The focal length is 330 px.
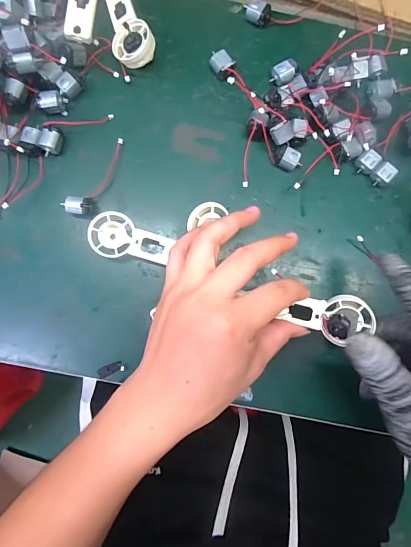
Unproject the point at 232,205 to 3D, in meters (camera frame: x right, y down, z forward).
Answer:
(0.027, -0.068, 0.322)

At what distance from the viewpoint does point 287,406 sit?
31.8cm

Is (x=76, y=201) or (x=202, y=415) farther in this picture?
(x=76, y=201)

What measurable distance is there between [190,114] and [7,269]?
23.0 centimetres

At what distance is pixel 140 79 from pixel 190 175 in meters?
0.11

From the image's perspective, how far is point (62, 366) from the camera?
0.31 metres

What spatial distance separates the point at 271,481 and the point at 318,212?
314mm

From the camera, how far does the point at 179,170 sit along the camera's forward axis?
0.32m

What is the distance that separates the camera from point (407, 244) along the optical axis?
1.061 ft

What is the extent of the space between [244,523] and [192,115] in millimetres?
430

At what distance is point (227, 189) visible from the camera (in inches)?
12.69

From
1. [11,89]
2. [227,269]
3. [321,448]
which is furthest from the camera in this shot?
[321,448]

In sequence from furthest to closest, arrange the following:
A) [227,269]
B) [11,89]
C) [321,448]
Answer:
[321,448], [11,89], [227,269]

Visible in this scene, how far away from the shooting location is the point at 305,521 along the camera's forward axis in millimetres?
385

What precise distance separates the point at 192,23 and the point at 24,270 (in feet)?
0.98

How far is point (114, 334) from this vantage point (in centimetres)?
31.1

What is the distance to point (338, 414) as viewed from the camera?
1.026ft

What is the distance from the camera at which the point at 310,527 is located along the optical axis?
384 millimetres

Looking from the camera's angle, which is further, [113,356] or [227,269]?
[113,356]

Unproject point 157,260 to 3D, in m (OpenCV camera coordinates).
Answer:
(-0.043, -0.013, 0.296)

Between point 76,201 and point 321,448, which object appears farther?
point 321,448

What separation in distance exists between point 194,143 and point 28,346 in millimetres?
248

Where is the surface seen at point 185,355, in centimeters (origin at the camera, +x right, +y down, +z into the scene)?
(-1.4, 5.4, 22.3)
